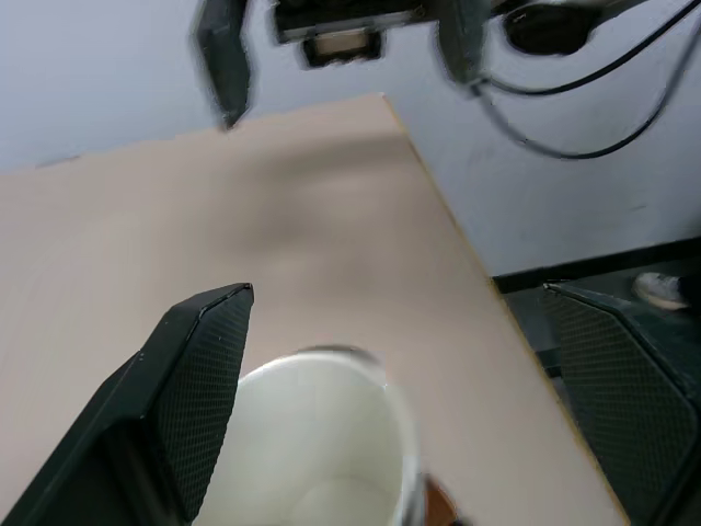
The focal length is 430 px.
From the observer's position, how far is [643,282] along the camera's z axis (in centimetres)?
113.5

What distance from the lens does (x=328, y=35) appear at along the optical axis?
177 millimetres

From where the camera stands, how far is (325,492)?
0.729 feet

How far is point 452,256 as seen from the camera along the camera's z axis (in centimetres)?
35.7

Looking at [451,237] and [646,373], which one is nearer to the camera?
[646,373]

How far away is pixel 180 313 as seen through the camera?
77 mm

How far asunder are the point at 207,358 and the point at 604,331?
71 mm

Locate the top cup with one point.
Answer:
(318,439)

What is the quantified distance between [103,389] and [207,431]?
0.019 meters

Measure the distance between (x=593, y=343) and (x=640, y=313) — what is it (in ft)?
0.033

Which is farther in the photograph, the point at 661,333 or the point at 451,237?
the point at 451,237

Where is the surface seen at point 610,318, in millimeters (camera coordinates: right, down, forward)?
(46, 9, 75)

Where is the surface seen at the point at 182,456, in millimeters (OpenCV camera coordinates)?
(-26, 29, 66)

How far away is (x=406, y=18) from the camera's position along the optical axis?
174 mm

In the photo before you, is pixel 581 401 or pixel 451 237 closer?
pixel 581 401

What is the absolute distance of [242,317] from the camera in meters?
0.097

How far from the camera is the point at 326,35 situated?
17.7cm

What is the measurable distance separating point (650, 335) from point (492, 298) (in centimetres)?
26.0
